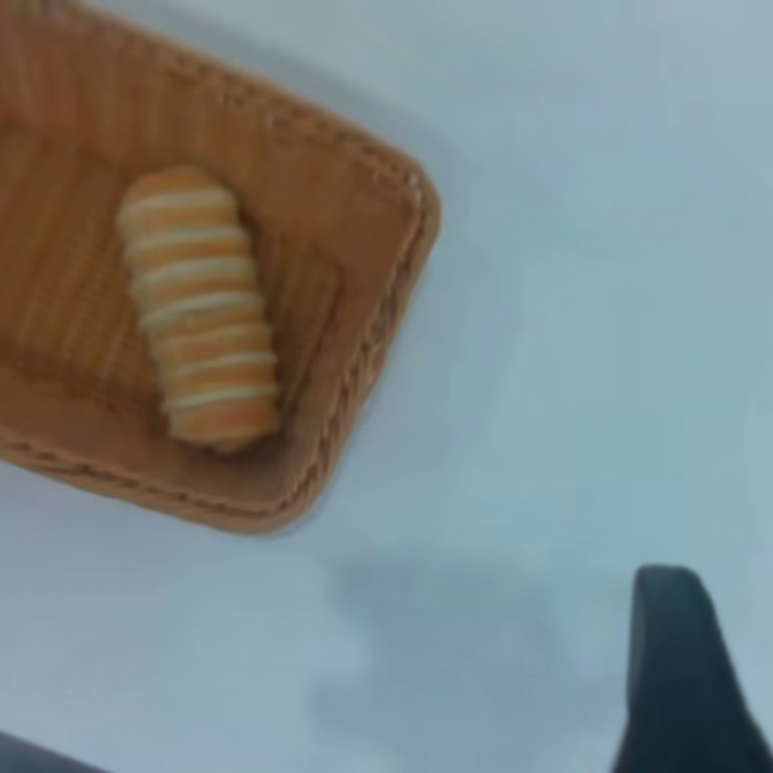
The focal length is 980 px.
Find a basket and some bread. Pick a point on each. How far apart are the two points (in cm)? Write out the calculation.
Basket: at (361, 321), depth ≈ 48.1 cm
Bread: at (200, 305), depth ≈ 49.3 cm
Gap across the image ≈ 8.2 cm
Depth gap = 49.3 - 48.1 = 1.2 cm
Distance = sqrt(gap across the image^2 + depth gap^2) = sqrt(8.2^2 + 1.2^2) = 8.3 cm
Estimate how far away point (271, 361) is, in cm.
50.8
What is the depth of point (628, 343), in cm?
58.5
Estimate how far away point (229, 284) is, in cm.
50.2
